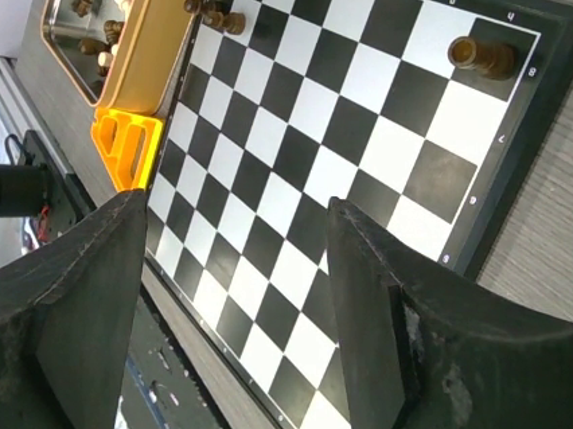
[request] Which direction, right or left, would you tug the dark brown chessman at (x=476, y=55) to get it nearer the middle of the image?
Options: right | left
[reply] left
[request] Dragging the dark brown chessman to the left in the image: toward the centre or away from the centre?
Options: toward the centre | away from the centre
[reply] toward the centre
